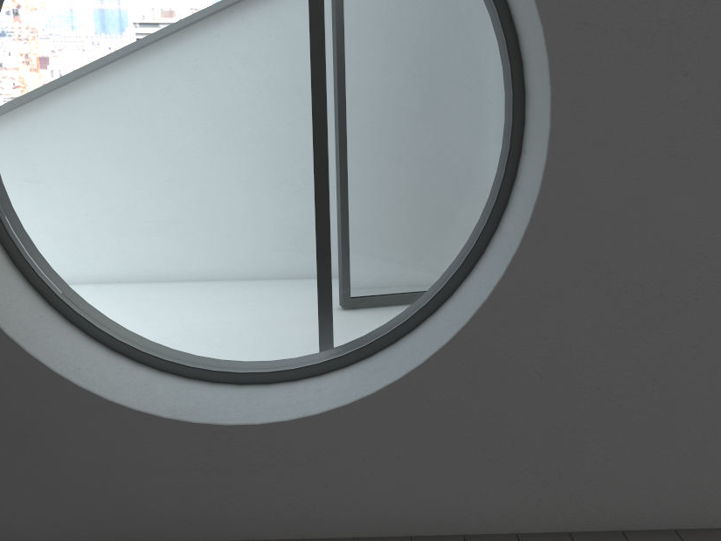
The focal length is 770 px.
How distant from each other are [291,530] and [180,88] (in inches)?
819

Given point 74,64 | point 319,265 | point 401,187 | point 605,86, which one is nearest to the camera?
point 605,86

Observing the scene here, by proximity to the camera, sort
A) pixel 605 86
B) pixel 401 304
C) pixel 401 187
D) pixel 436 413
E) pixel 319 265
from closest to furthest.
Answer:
pixel 605 86, pixel 436 413, pixel 319 265, pixel 401 304, pixel 401 187

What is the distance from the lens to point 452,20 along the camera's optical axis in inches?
1835

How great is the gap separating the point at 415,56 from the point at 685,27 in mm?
47381

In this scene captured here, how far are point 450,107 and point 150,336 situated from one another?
31784 millimetres

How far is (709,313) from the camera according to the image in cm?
184

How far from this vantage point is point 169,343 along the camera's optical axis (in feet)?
66.8

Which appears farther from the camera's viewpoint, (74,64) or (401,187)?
(401,187)

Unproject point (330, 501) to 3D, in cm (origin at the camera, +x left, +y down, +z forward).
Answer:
(7, 57, 192)

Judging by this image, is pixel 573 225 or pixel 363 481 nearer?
pixel 573 225

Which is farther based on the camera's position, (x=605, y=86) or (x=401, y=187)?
(x=401, y=187)

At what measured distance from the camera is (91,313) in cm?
1865

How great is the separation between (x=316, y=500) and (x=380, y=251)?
1849 inches

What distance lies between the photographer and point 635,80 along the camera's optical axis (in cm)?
173

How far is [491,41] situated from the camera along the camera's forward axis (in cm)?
4663

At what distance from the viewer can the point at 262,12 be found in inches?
834

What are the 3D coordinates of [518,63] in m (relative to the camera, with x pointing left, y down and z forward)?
(-0.41, -0.53, 1.98)

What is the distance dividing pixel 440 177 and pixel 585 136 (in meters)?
47.2

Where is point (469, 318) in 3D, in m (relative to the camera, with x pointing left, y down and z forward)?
(-0.26, 0.11, 1.84)

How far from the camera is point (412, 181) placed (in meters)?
48.5

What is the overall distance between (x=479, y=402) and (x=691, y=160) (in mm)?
749

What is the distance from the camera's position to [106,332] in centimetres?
210
